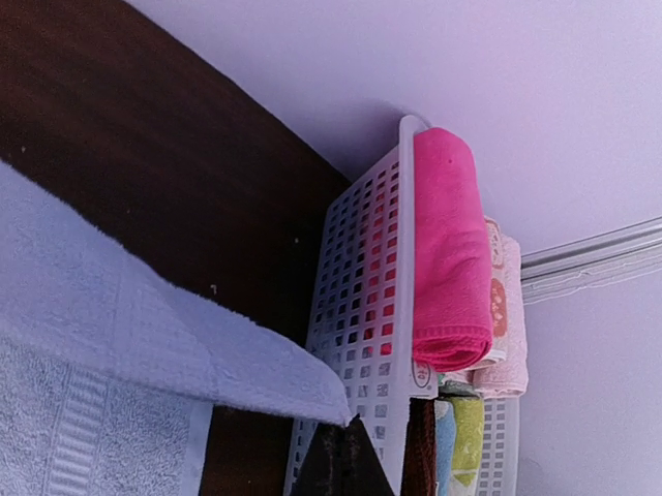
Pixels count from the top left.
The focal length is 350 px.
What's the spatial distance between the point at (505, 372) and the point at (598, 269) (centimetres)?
24.7 cm
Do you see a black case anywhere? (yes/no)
no
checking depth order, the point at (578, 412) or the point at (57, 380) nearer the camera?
the point at (57, 380)
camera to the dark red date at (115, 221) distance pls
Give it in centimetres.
I don't see any dark red date in this image.
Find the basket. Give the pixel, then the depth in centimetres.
(362, 279), 21.1 cm
